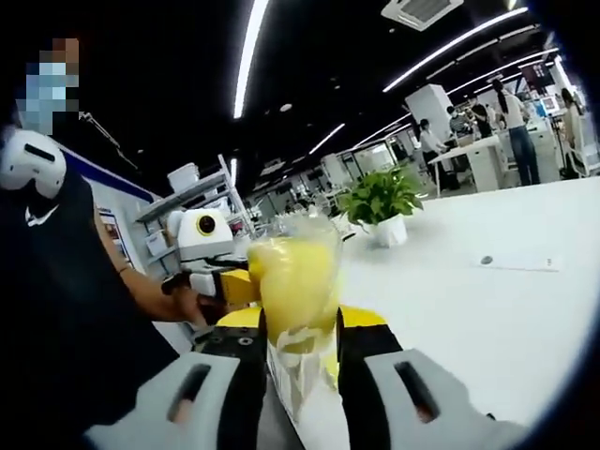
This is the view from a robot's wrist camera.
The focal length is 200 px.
Q: the depth at the spot at pixel (x=349, y=295)? Use feet. Roughly is fine. Number only.
A: 2
Q: Please report how much more distance separates the camera from the spot at pixel (x=214, y=102) than from the spot at pixel (x=401, y=202). Use feet. Roughly is fine. Number only.
A: 5
Q: Give the depth of the spot at pixel (x=206, y=183) relative to the camera. Use feet. Roughly is fine. Number only.
A: 7
Q: dist the spot at pixel (x=312, y=158) to the potted green plant at (x=379, y=202)? Use feet. Roughly is fine. Number only.
A: 18
Q: For the spot at pixel (x=312, y=158) and the potted green plant at (x=379, y=202), which is farther from the camera?
A: spot at pixel (x=312, y=158)
Q: The spot at pixel (x=435, y=340) or the spot at pixel (x=389, y=82): which one is nearer the camera?
A: spot at pixel (x=435, y=340)
